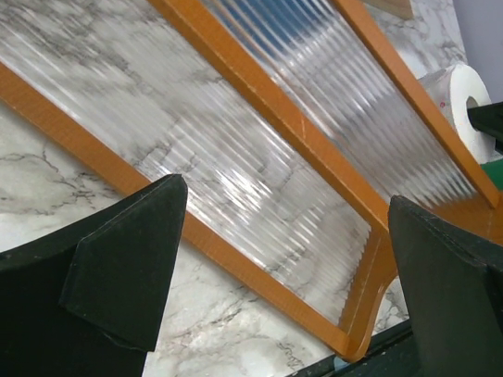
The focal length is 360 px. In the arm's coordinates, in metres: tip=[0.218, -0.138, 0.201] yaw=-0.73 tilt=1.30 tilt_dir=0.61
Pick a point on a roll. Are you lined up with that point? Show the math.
Roll: pixel (456, 87)
Going straight down, the gripper lands at: (139, 245)
Error right in the picture ≈ 0.249 m
Error up in the picture ≈ 0.165 m
Picture right, in the arm's axes = (cos(yaw), sin(yaw)) = (cos(-0.73), sin(-0.73)) = (0.745, -0.667)
Picture up, in the arm's axes = (-sin(yaw), cos(yaw)) = (0.667, 0.745)
Move = error right × picture right + error up × picture up = 0.249 × (0.745, -0.667) + 0.165 × (0.667, 0.745) = (0.296, -0.043) m
Goal = tip + move = (0.218, -0.138) + (0.296, -0.043) = (0.514, -0.181) m
Distance to move = √(0.296² + (-0.043)²) = 0.299 m
Lined up (within 0.02 m)? 0.299 ≥ 0.02, so no
